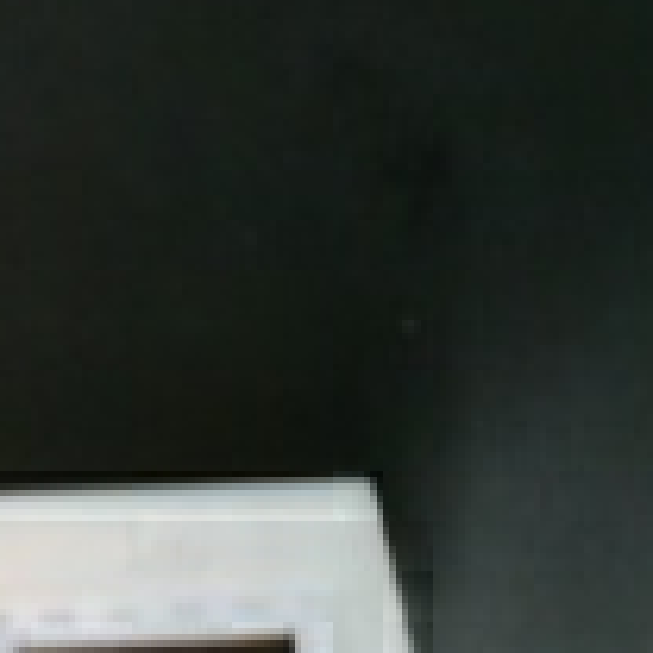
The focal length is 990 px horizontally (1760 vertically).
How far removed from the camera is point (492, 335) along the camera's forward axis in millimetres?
99

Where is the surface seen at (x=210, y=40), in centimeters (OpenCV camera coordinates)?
(-1.1, -1.5, 9.1)

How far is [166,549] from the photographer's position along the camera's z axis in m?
0.090

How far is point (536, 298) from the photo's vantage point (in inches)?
3.89

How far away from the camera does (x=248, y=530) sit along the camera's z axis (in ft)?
0.305

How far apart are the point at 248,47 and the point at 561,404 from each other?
0.122ft

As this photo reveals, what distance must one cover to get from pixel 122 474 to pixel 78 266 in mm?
12

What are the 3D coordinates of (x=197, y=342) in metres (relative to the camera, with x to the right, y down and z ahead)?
(-0.012, 0.001, 0.094)

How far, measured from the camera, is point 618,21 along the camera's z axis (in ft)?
0.315

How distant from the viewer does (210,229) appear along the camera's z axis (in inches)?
3.66

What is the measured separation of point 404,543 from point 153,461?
0.026 meters

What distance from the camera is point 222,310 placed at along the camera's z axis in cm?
9.4

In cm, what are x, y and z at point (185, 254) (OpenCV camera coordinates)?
(-1.3, -0.4, 9.3)

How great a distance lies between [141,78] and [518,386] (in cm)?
4.0

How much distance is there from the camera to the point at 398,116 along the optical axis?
0.094m

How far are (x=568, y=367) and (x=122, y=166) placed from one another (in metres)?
0.045

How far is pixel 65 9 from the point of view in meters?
0.088

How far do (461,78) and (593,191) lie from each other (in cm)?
1.5
